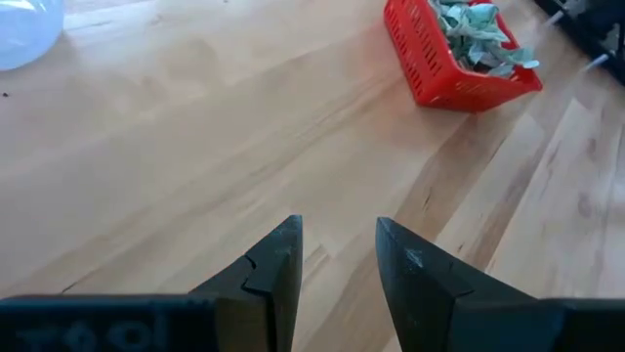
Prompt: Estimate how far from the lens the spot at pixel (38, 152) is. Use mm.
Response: About 159 mm

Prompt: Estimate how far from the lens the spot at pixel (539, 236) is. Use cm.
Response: About 27.8 cm

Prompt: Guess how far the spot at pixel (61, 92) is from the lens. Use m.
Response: About 0.176 m

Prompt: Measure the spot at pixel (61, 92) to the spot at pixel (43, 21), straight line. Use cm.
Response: About 5.1 cm

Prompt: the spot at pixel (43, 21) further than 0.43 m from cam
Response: No

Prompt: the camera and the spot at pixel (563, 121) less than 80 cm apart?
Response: Yes

